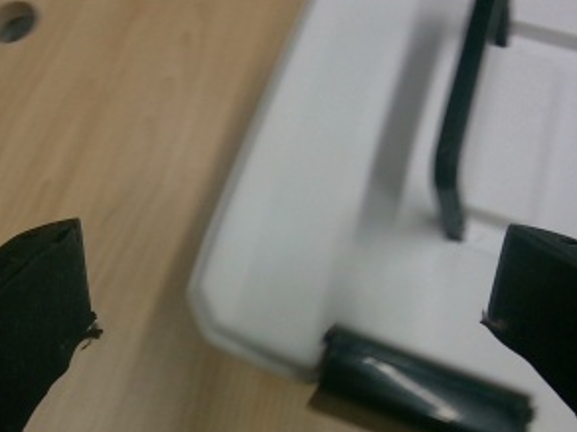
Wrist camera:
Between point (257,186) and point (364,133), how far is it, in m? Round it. about 0.06 m
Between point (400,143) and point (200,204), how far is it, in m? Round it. about 0.17 m
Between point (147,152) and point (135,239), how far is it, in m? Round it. about 0.07 m
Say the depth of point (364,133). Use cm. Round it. about 20 cm
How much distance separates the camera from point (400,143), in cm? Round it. about 20 cm
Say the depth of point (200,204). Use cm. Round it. about 32 cm
